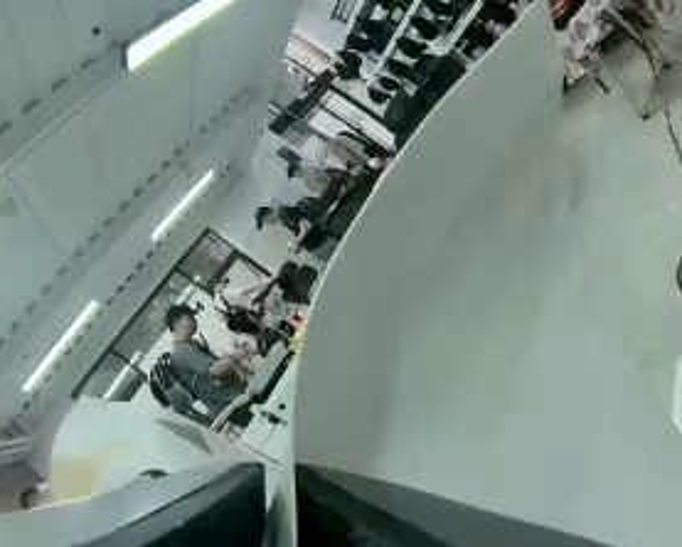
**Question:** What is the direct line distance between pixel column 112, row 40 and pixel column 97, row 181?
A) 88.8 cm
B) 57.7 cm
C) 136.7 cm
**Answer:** C

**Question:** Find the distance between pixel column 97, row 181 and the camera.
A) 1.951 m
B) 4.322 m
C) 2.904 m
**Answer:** C

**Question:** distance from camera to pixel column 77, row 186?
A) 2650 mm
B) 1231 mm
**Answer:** A

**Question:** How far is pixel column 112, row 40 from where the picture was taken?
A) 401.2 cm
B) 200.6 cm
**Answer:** B

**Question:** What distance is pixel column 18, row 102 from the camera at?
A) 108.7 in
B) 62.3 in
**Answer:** B

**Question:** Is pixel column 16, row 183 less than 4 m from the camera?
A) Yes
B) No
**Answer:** A

